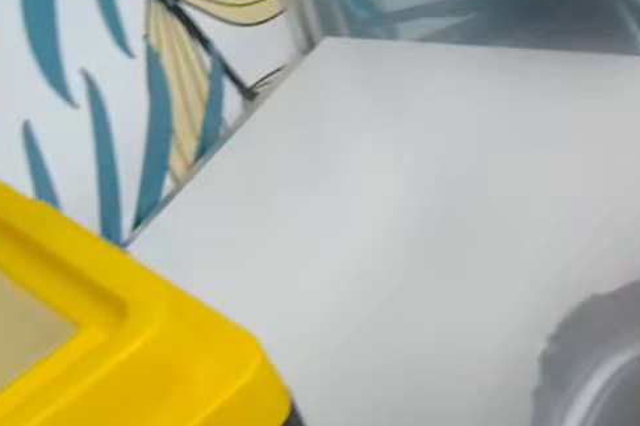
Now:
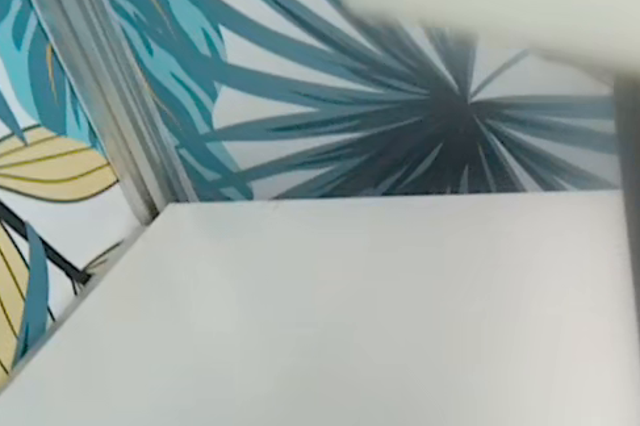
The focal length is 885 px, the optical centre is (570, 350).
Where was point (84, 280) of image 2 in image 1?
[252, 97]
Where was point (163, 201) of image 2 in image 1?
[320, 34]
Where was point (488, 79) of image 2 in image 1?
out of view
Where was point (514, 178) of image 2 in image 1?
[633, 41]
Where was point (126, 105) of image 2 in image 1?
out of view
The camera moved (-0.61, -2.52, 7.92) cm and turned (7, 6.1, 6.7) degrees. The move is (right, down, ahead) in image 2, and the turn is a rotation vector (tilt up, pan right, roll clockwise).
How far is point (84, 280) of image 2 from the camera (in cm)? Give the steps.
In image 1: (252, 97)
Lens distortion: small, but non-square pixels can throw off triangulation
Estimated depth ≈ 66.7 cm
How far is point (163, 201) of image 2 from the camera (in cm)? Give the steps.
In image 1: (320, 34)
Lens distortion: small, but non-square pixels can throw off triangulation
Estimated depth ≈ 71.9 cm
